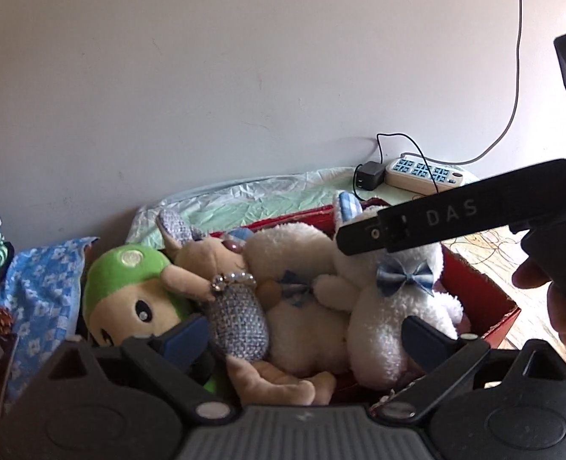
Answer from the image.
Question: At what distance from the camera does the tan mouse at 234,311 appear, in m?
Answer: ~0.181 m

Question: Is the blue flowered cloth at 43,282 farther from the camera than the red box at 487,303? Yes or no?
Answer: yes

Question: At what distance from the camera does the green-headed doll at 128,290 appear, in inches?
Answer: ~6.8 in

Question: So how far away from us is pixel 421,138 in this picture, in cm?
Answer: ~69.8 cm

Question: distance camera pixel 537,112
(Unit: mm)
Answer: ~725 mm

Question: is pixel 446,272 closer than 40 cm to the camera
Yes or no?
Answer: yes

